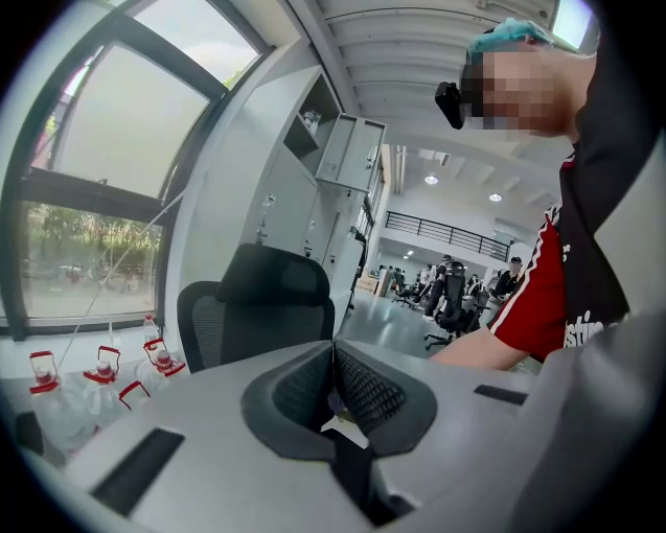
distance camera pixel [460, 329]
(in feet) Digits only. 5.5
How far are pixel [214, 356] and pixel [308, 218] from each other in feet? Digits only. 2.1
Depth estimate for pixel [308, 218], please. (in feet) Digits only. 2.4
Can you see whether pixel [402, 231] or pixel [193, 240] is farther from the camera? pixel [402, 231]
